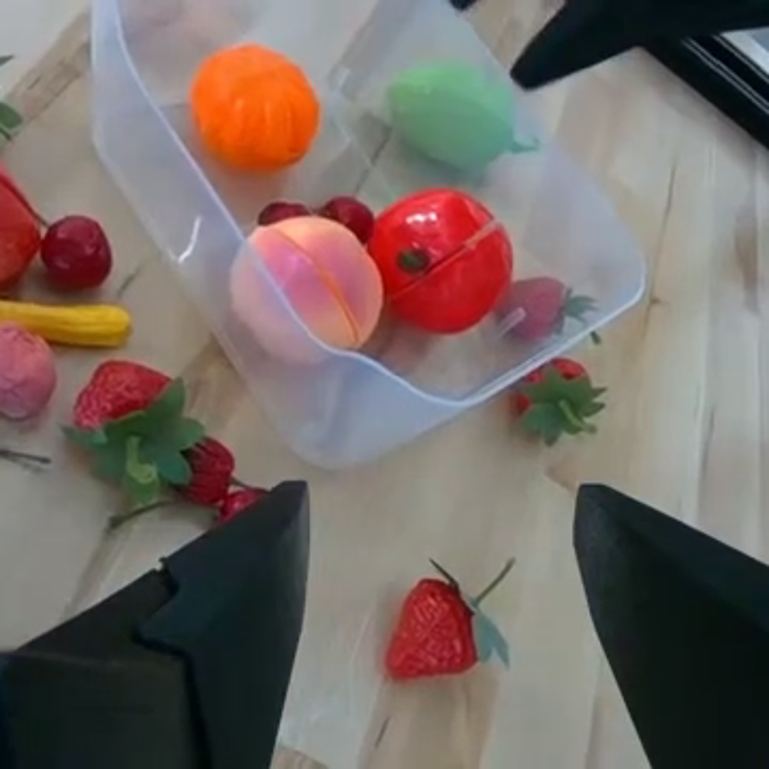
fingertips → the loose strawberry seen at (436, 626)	126 mm.
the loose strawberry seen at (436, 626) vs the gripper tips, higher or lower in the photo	Lower.
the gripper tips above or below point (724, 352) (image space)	Below.
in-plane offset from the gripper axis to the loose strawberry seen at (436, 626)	7 mm right, 91 mm down.
